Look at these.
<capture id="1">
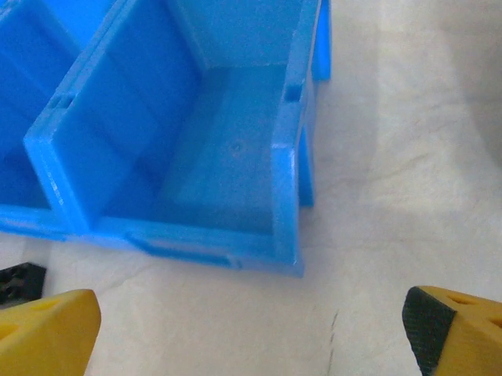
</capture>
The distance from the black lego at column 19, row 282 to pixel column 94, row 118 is 6 inches.
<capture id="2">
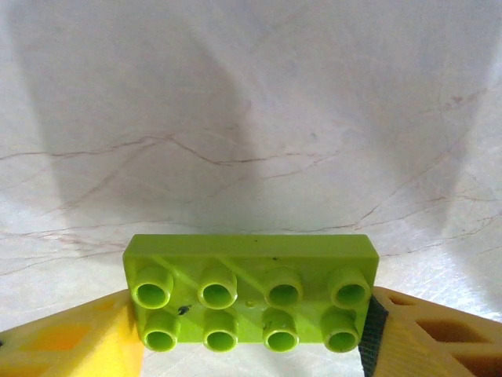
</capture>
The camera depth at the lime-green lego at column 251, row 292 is 3 inches.
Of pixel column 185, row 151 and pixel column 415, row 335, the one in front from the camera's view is pixel column 415, row 335.
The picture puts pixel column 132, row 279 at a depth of 3 inches.
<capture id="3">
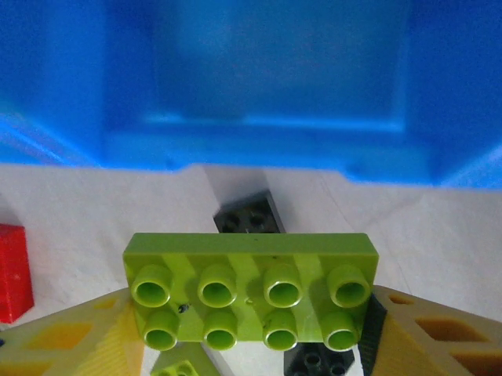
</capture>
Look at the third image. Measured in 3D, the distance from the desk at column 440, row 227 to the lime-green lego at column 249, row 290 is 6 inches.
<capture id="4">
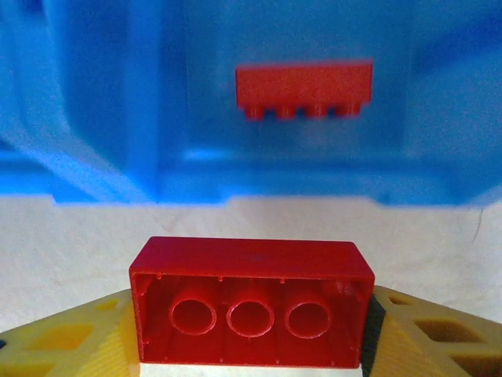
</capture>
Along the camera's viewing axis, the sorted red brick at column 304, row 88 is 6 inches out.
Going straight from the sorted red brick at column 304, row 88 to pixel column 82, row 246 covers 7 inches.
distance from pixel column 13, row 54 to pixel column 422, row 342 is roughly 5 inches
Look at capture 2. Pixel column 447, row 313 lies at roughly 3 inches from the camera.
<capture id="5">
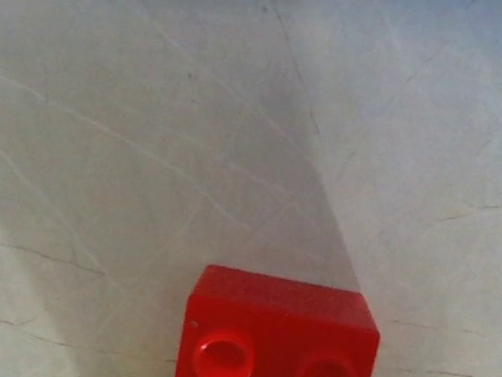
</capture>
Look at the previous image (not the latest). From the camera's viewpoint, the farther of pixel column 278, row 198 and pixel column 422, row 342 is pixel column 278, row 198.
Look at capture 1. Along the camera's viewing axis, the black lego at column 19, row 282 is 10 inches out.
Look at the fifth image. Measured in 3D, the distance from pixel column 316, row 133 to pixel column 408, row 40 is 1 inch.
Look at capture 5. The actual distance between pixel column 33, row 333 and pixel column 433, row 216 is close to 3 inches.
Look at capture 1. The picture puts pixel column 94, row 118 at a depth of 8 inches.
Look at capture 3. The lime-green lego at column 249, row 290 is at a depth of 3 inches.
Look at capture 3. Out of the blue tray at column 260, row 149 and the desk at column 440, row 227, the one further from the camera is the desk.
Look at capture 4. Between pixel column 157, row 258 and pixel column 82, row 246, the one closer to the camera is pixel column 157, row 258.
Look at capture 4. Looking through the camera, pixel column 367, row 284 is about 3 inches away.
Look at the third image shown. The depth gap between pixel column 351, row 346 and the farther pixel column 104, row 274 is 5 inches.
